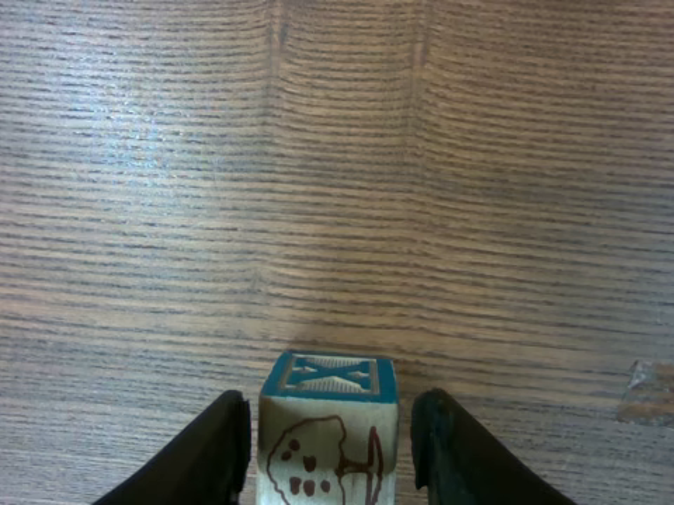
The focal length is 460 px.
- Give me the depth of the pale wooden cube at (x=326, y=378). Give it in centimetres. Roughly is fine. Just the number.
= 10
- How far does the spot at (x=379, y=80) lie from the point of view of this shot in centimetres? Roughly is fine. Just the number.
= 11
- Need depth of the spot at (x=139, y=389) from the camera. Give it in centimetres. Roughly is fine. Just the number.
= 13
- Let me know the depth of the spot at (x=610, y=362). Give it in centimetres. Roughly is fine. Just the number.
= 12
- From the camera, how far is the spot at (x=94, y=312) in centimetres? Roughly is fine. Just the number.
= 13
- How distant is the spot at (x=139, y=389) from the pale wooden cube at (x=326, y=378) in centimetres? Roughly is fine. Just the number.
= 6
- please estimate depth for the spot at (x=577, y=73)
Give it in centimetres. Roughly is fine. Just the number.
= 11
